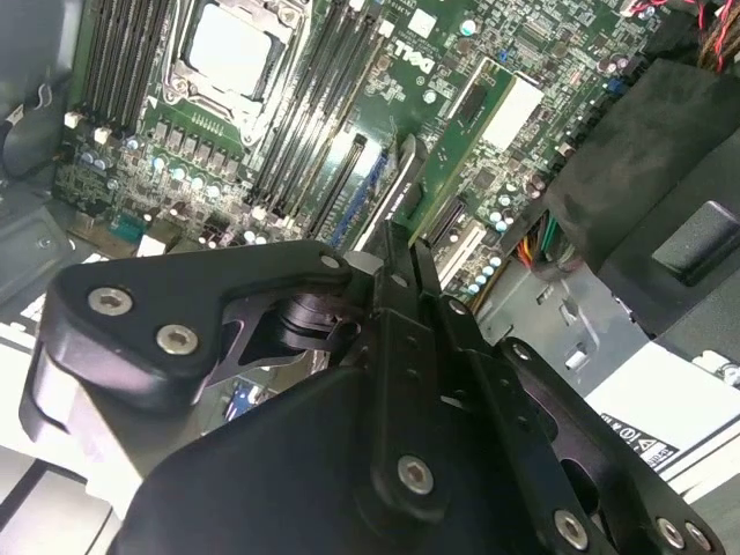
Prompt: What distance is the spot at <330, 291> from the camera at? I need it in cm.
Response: About 11.5 cm.

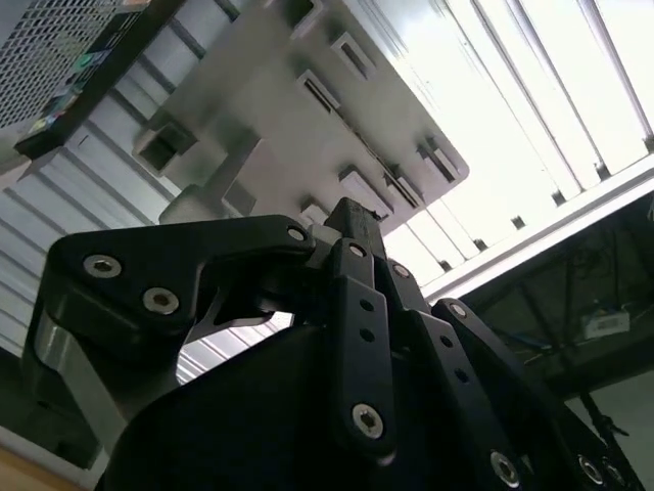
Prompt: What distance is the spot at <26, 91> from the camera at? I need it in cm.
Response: About 24.3 cm.

